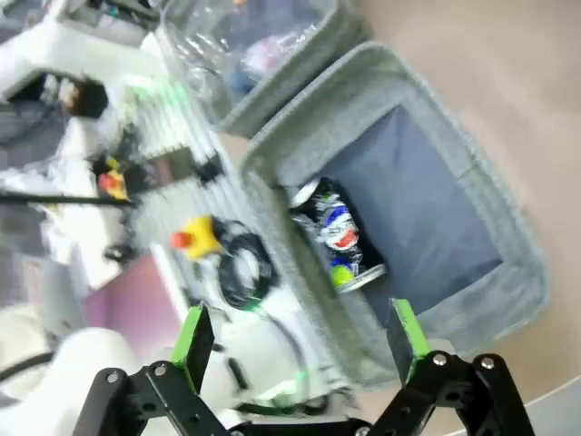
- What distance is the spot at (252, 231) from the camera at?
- 25.5 in.
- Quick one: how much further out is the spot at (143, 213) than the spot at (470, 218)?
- 21.7 in.
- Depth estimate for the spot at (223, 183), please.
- 27.2 in.
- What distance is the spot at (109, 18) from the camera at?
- 74.5 in.
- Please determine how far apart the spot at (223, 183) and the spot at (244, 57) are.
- 11.6 in.
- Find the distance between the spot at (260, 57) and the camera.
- 17.3 in.
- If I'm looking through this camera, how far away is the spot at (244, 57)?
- 18.1 in.
